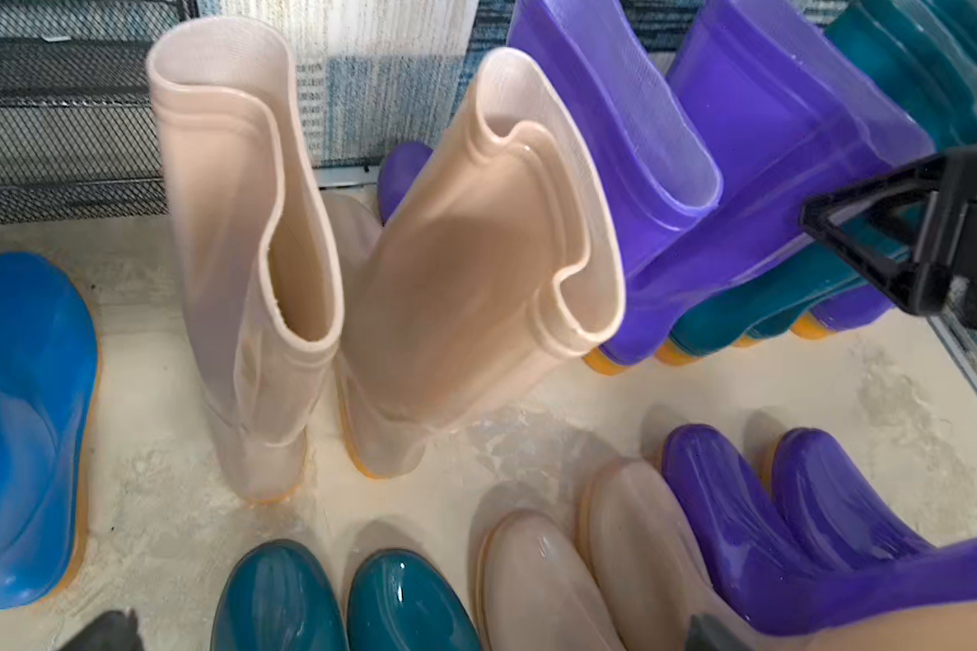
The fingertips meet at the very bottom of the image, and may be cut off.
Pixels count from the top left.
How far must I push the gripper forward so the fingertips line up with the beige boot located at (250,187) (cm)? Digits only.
17.3

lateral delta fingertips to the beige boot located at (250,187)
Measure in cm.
6.9 to the left

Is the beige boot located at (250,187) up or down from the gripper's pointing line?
up

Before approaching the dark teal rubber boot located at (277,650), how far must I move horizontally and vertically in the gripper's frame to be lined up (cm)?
7.7 to the left; 20.8 down

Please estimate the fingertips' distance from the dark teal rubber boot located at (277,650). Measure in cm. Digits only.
26.4

